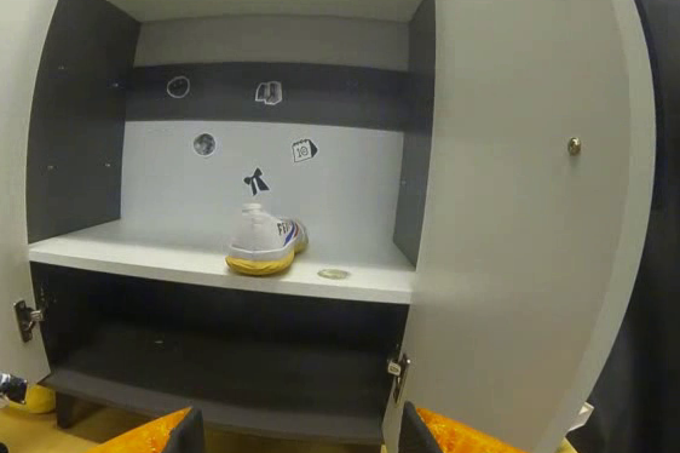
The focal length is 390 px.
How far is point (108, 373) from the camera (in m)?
0.448
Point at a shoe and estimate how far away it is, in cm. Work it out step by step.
Position in the image: (270, 239)
Endpoints: (234, 233), (295, 254)
Size in pixels = √((295 − 234)² + (254 − 233)²) = 65 px
Actual size ≈ 6.8 cm
Depth = focal length × actual size ÷ size in pixels = 390 × 6.8 ÷ 65 = 40.8 cm
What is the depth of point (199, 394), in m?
0.441
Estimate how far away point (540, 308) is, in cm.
15.5
